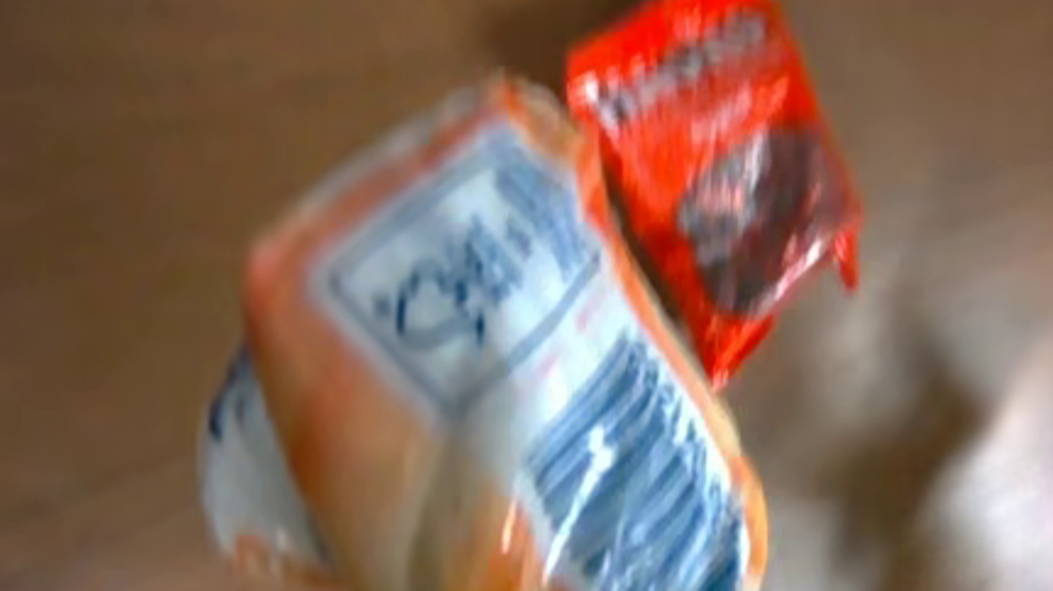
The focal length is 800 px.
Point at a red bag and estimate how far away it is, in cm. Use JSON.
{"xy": [687, 86], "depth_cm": 32.3}
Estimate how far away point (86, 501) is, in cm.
31.1
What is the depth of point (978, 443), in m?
0.422
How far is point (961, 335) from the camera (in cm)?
41.1
